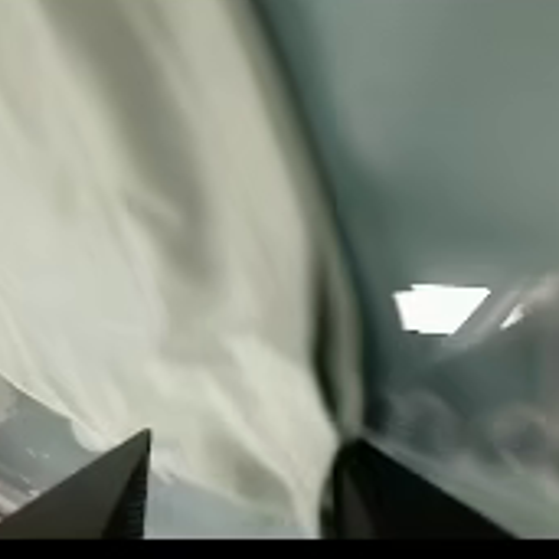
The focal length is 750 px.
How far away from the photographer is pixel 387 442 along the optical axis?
17.4 cm

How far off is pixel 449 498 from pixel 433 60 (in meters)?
0.084

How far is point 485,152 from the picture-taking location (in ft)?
0.377

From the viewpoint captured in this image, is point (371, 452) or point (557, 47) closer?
point (557, 47)

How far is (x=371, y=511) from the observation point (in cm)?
15.4

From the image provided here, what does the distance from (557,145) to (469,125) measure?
1.3 centimetres

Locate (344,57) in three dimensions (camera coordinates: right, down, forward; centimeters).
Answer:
(1.0, -3.5, 12.0)

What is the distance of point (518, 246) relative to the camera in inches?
4.76

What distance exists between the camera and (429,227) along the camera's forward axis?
0.130 metres

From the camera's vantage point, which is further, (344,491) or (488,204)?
(344,491)

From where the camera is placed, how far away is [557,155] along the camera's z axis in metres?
0.109

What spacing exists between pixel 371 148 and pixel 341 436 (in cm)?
8.4

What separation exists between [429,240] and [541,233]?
2.0cm

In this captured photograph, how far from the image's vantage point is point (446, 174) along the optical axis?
122 mm

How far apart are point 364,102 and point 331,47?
0.40 inches

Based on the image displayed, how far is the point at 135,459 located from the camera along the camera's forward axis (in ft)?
0.553

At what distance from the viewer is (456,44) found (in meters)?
0.108

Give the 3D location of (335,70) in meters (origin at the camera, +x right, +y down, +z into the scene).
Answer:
(0.009, -0.034, 0.123)

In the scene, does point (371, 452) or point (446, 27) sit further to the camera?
point (371, 452)

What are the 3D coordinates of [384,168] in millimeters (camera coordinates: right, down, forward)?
(18, -19, 128)

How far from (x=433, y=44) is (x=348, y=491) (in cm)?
10.3
